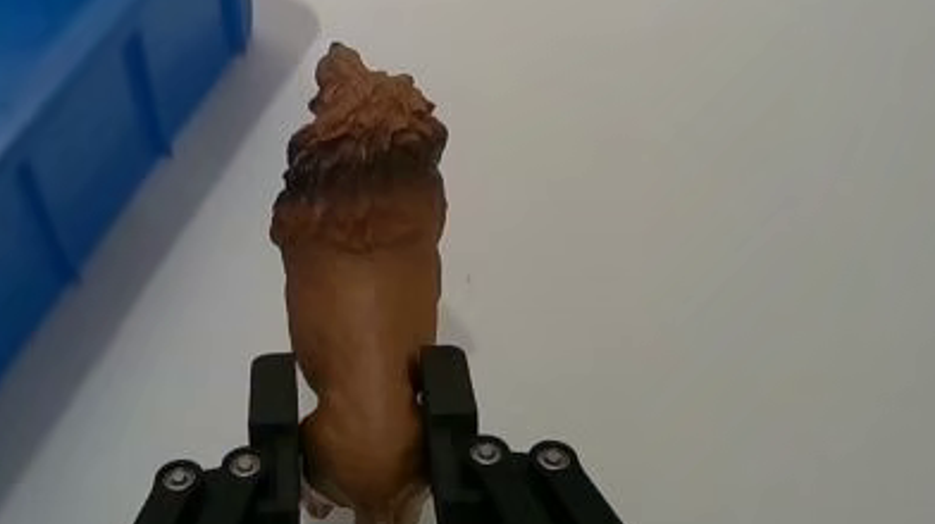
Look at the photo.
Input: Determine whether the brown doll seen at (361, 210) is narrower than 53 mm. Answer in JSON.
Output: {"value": true}
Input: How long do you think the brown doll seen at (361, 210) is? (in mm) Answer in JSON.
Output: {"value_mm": 75}
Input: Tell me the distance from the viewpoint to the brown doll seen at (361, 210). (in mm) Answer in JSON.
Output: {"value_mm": 163}
